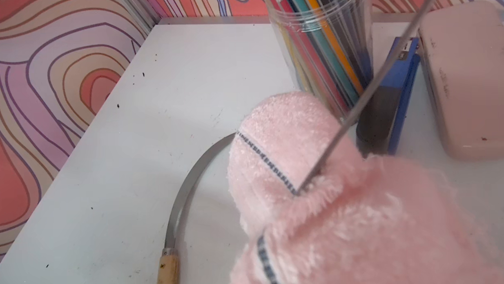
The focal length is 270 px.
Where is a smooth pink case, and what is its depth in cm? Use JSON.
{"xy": [478, 79], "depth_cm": 25.7}
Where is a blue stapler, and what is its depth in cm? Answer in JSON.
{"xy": [393, 92], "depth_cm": 26.3}
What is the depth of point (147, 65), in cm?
54.4
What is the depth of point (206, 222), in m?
0.335
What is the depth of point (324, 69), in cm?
25.4
